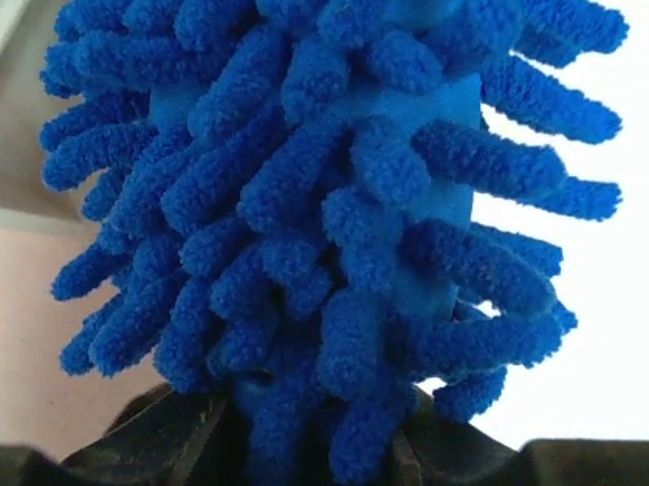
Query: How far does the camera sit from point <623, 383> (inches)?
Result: About 11.8in
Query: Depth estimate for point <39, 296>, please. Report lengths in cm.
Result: About 35.5cm
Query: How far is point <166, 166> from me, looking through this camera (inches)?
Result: About 3.6in
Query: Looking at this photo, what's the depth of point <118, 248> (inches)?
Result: About 4.0in
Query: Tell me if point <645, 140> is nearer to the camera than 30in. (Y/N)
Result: Y
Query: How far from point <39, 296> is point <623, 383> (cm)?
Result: About 32.3cm
